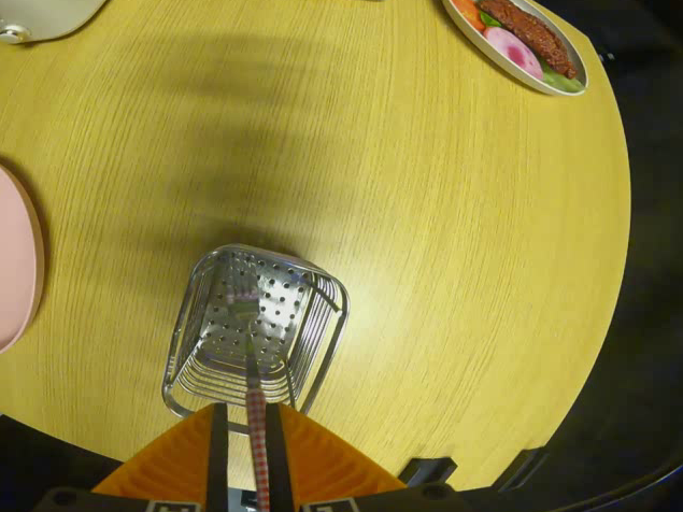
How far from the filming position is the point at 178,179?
236mm

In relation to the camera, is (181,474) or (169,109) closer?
(181,474)

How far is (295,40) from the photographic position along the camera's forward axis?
0.25 metres

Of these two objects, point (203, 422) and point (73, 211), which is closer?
point (203, 422)

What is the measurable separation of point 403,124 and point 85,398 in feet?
1.27

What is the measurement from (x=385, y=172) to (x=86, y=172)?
23.7cm

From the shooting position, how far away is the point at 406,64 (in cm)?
26.7

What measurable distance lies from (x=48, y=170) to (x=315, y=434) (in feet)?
0.98

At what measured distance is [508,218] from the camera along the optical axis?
0.29 metres

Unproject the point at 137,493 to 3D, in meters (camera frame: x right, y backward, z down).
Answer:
(-0.049, -0.061, 0.074)

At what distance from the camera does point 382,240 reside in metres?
0.27

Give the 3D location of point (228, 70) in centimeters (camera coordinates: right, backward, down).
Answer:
(-7.9, -23.9, -17.5)

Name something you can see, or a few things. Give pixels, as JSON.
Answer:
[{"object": "wire cutlery holder", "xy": [257, 329]}, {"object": "fork", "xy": [257, 378]}]

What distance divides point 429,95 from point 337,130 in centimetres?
9.7

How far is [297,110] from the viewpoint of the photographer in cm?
25.1

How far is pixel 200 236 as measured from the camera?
24.2cm

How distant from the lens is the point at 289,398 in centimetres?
24.9
